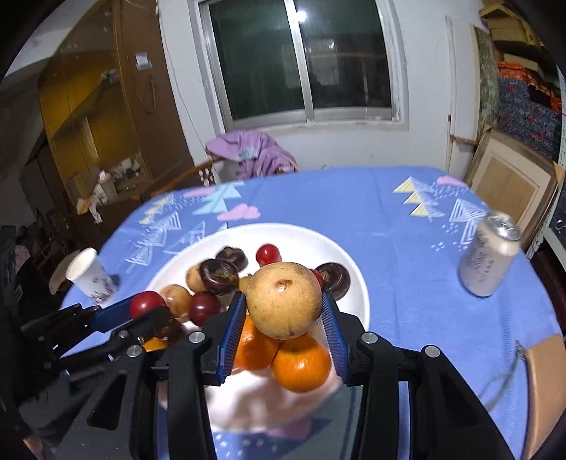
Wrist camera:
Operator: Has pixel column 245, row 67 got more than 260 centimeters of space between it and the camera? Return a boolean.
Robot: False
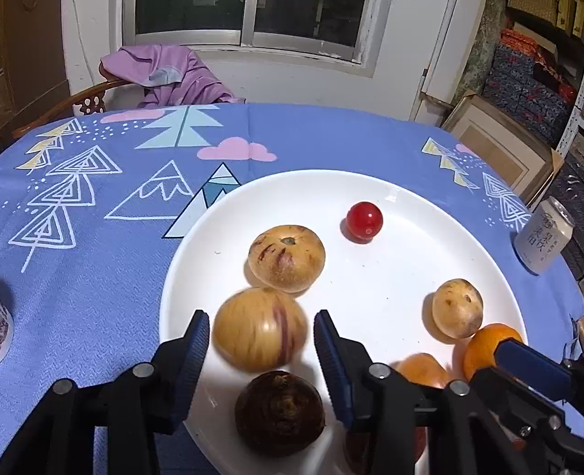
Operator: Has pixel column 264, row 164 got more than 70 centimeters of space between it and the camera? Return a boolean.
Robot: False
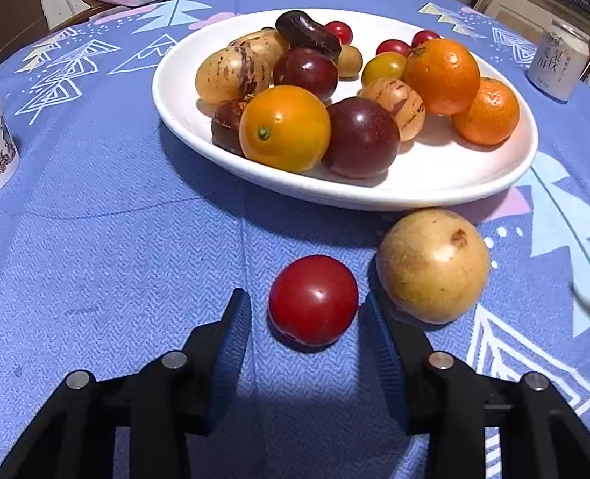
Operator: Has pixel column 446, row 243 got more than 5.2 centimeters of space between it and the camera? Return a boolean.
Robot: True
